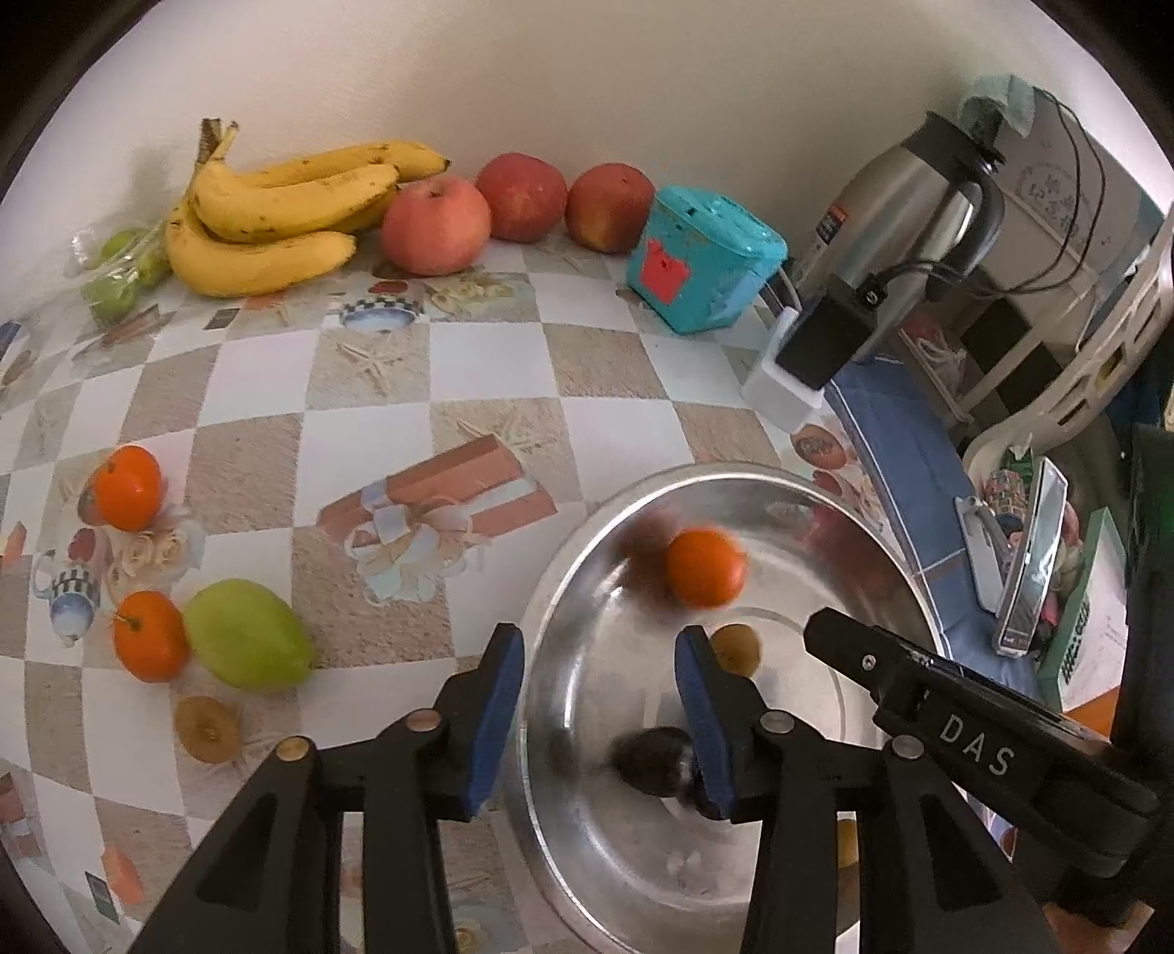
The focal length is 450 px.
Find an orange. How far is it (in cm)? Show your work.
Pixel: (704, 569)
Endpoints: (665, 568), (746, 568)
Apparent size = 746 - 665 = 81 px
Physical size ~ 3.5 cm
Depth = focal length * physical size / apparent size = 450 * 3.5 / 81 = 19.4 cm
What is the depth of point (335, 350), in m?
0.207
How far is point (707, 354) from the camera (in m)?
0.294
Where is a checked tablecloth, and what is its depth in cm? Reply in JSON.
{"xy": [469, 381], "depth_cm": 22.1}
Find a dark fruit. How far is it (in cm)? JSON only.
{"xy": [652, 760], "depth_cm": 14.5}
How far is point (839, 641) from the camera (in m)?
0.139
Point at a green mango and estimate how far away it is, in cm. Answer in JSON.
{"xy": [246, 642], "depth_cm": 11.2}
